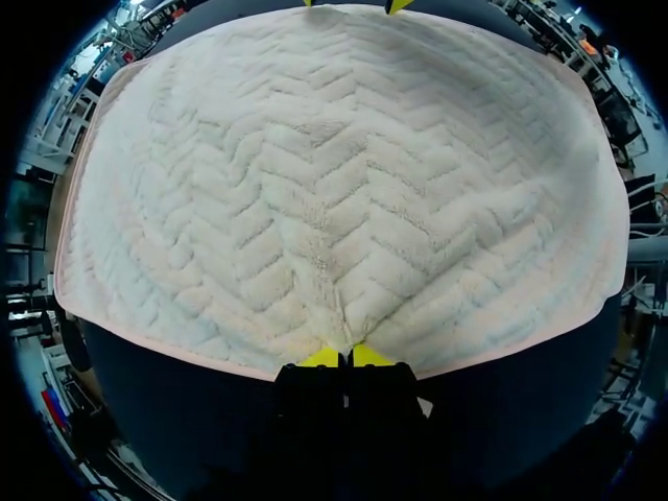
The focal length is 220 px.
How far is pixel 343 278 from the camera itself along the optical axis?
10.1cm

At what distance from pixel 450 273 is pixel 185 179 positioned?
156 millimetres

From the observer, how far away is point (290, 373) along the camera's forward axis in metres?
0.08

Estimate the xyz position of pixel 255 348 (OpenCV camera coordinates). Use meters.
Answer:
(-0.045, 0.046, 0.101)

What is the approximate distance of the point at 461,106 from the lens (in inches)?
3.76

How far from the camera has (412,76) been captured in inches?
3.73

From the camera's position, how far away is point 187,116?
3.81 inches

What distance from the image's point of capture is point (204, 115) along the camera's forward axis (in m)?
0.10

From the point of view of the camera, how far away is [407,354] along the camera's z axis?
0.334 feet

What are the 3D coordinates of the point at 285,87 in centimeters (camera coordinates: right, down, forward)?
(-3.3, -9.8, 9.5)

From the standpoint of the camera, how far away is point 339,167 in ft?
0.33

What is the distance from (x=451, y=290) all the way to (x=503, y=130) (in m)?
0.11

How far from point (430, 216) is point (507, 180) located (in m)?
0.06

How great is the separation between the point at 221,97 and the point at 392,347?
177 millimetres

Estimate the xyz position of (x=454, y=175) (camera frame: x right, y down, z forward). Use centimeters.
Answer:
(5.9, -4.4, 10.1)

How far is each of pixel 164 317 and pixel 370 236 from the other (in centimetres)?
13.6

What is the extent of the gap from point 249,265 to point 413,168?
0.10m

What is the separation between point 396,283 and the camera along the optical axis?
0.10m
